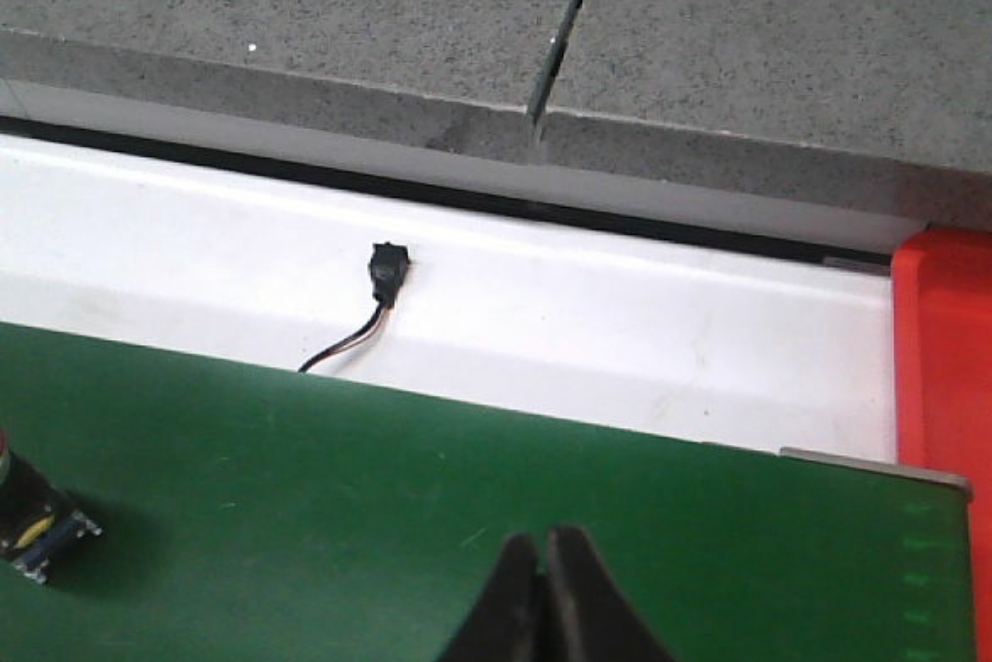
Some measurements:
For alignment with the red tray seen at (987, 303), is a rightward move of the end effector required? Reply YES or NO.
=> YES
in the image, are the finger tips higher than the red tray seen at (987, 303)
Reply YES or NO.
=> NO
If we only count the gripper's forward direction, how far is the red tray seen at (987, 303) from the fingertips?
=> 36.5 cm
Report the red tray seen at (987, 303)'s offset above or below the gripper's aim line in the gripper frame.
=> 6.2 cm down
